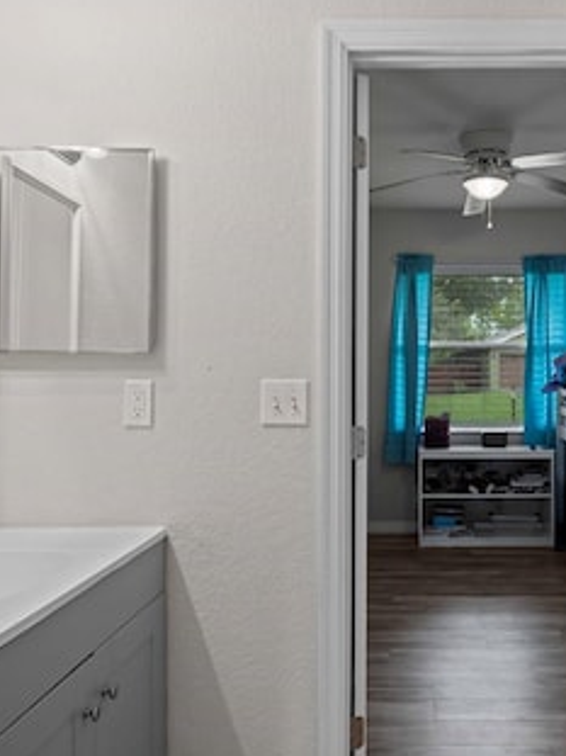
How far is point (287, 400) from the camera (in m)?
2.229
